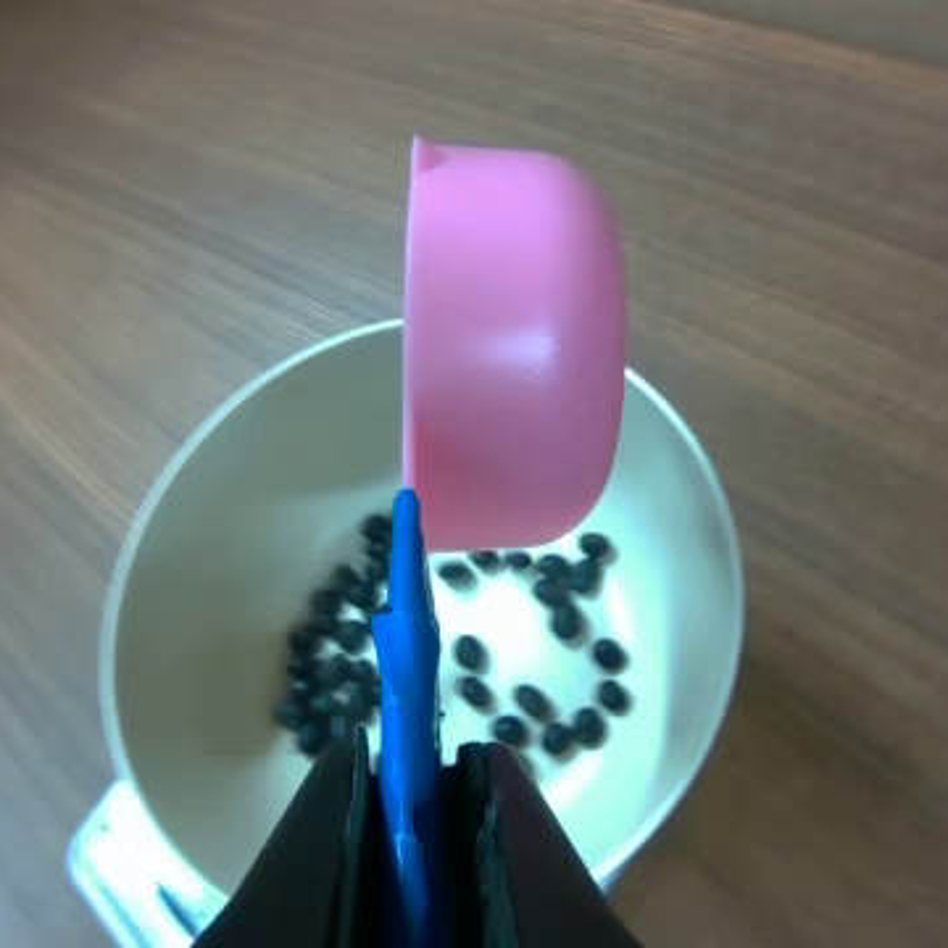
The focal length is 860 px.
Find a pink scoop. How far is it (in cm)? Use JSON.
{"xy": [514, 248], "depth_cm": 12.9}
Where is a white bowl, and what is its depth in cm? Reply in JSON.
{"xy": [280, 475], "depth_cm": 28.1}
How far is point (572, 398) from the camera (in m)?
0.130
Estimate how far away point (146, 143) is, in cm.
52.0
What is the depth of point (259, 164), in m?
0.476
